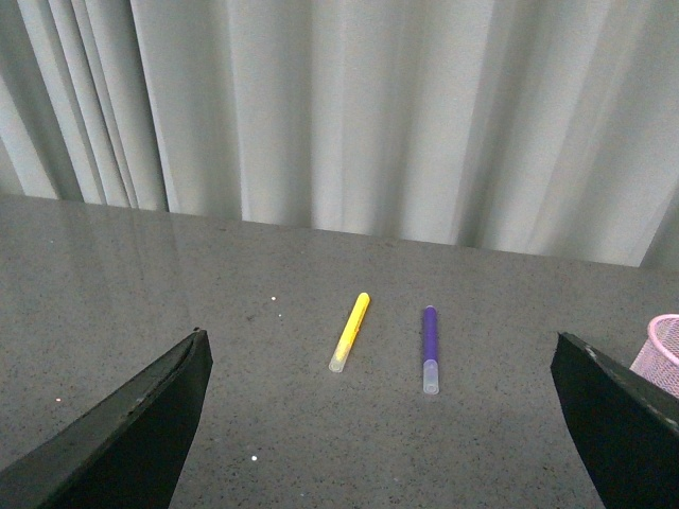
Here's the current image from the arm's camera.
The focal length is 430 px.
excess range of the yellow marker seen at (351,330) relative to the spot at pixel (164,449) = 41.2 centimetres
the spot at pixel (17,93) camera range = 69.0 centimetres
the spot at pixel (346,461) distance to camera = 35.8 centimetres
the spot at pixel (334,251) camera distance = 66.4 centimetres
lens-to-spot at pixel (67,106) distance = 66.5 centimetres
